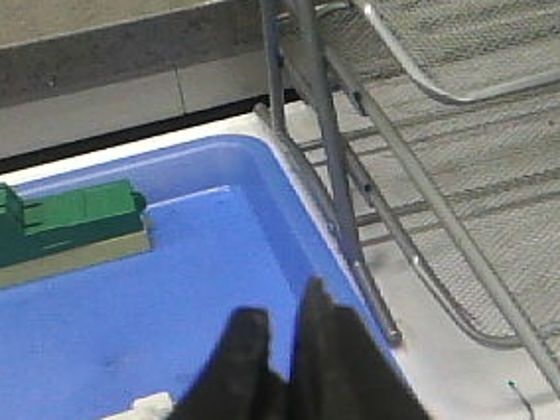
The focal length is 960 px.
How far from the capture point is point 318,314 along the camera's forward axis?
0.373ft

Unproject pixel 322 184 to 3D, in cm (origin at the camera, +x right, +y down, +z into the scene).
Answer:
(2.7, -1.6, 60.6)

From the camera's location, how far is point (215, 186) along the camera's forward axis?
646 mm

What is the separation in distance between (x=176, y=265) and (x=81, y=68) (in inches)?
7.32

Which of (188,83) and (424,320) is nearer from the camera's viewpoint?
(424,320)

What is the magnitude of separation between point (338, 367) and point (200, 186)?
0.550 metres

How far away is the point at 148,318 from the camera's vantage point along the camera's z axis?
0.549 metres

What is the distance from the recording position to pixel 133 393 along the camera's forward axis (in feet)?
1.640

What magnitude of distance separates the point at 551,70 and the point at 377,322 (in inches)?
6.77

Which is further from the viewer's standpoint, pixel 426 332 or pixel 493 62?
pixel 426 332

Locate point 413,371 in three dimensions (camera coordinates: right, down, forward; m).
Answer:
(0.067, 0.081, 0.491)

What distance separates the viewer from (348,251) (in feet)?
1.781

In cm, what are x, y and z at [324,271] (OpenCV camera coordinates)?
(2.4, 3.3, 51.9)

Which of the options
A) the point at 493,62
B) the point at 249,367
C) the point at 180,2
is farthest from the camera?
the point at 180,2

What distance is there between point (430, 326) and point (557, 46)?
0.549 ft

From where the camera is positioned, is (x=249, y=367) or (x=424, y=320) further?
(x=424, y=320)

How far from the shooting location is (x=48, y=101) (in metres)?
0.699

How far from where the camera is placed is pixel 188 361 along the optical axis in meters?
0.514

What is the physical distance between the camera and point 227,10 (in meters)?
0.694

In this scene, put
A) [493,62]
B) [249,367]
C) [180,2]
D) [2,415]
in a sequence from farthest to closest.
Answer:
[180,2] → [2,415] → [493,62] → [249,367]

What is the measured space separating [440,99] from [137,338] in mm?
231

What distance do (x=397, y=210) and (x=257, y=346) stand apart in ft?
1.581

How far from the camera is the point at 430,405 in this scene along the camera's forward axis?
1.544 ft
